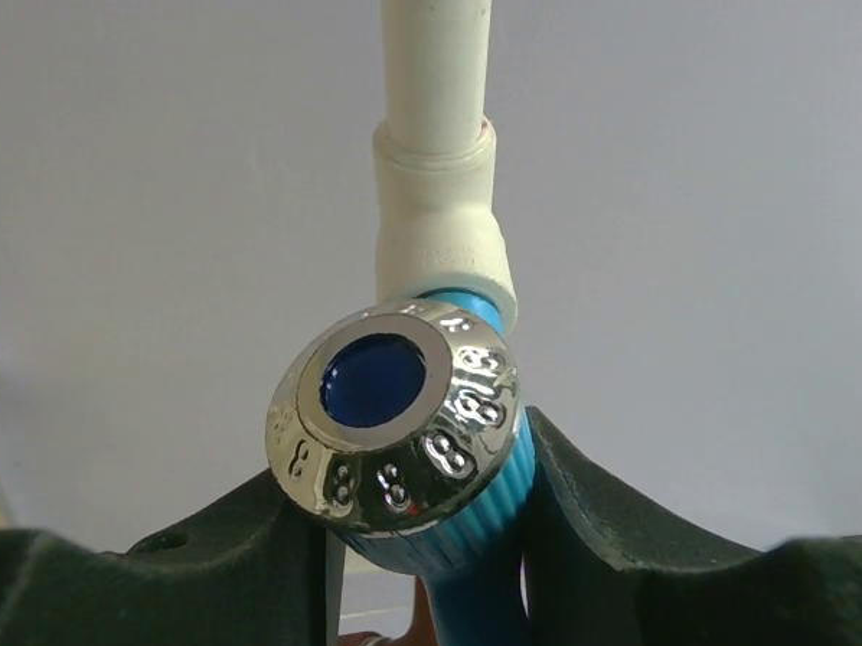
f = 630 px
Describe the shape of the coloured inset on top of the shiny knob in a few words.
Round, like a disc
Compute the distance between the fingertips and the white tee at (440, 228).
The white tee at (440, 228) is 5.0 cm away.
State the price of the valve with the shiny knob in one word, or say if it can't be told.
Unknown
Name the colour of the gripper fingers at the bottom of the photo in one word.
Black
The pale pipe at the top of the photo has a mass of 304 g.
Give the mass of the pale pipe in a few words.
304 g
